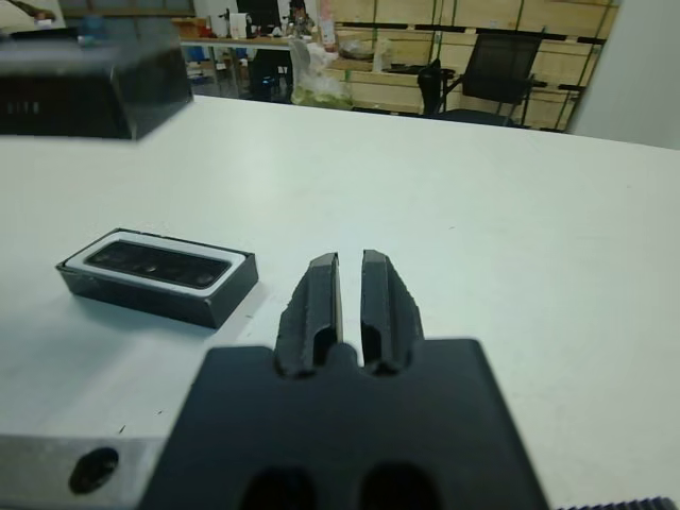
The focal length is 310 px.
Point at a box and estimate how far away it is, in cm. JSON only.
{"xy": [168, 276], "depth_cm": 18.0}
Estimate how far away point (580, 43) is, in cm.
194.4
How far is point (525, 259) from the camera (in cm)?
24.4
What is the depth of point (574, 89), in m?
2.09
